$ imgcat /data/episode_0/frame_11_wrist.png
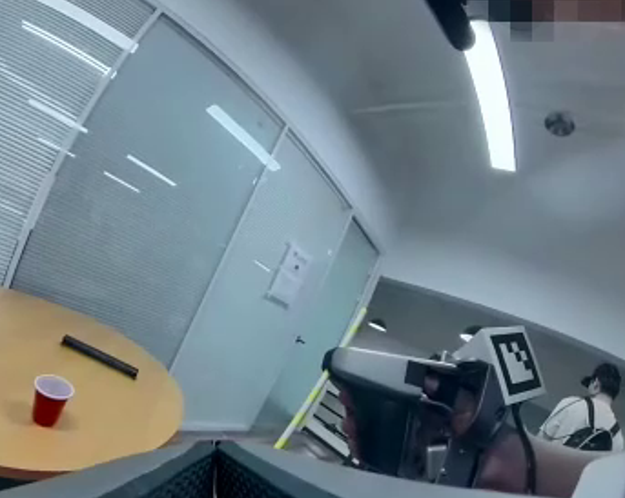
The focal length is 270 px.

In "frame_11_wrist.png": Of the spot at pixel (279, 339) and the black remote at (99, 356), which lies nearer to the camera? black remote at (99, 356)
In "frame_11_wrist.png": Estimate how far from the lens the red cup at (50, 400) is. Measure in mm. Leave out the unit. 263
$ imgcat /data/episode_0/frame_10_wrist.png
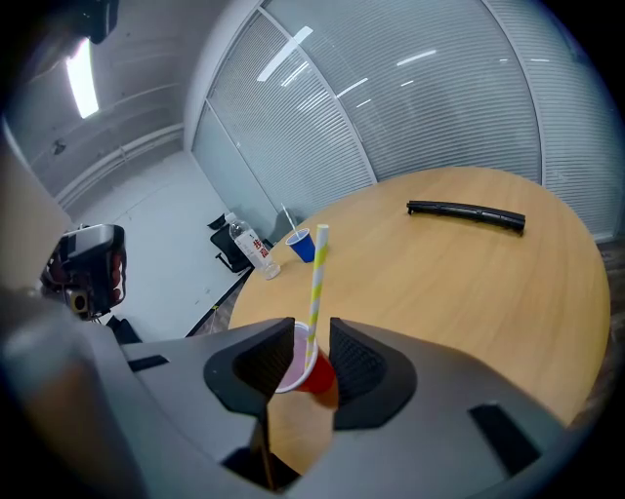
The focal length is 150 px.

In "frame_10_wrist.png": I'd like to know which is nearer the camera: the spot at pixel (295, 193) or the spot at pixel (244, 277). spot at pixel (295, 193)
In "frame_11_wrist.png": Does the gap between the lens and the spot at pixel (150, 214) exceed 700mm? Yes.
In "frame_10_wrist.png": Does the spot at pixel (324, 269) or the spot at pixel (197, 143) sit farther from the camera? spot at pixel (197, 143)
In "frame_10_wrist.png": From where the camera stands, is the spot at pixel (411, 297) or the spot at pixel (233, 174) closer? spot at pixel (411, 297)
